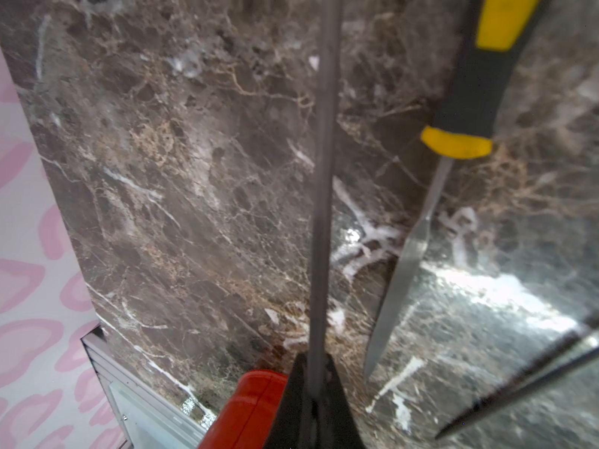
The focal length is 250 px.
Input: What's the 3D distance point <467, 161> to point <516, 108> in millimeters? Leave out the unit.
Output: 16
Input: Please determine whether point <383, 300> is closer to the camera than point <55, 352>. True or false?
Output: true
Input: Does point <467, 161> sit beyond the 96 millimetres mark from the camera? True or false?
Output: false
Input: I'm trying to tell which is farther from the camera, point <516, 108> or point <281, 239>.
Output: point <281, 239>
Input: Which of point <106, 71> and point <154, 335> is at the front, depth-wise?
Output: point <106, 71>
